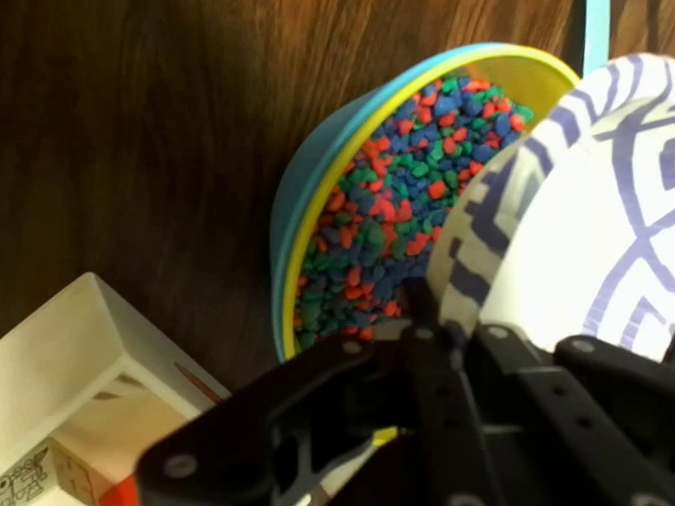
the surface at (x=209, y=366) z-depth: 259 mm
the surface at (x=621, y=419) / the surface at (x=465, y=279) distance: 48 mm
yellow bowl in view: Yes
